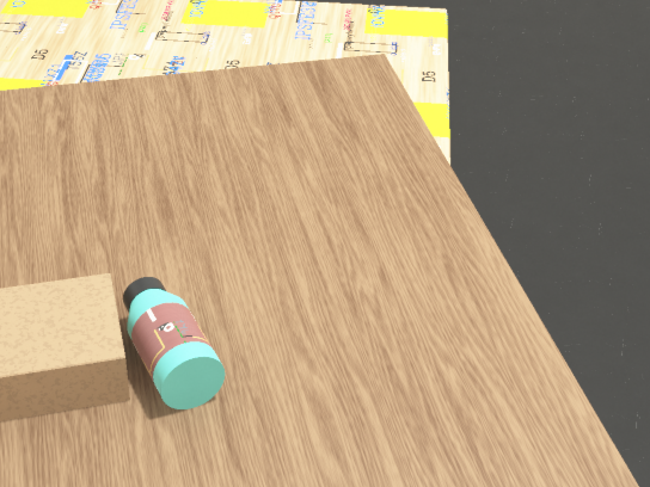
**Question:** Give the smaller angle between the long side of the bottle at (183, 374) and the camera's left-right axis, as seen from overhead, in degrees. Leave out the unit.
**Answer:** 64

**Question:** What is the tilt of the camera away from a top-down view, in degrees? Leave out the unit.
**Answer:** 52

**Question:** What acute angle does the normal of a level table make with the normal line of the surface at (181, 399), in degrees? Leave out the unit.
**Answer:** 90

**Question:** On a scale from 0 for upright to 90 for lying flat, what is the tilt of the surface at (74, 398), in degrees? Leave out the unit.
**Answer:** 0

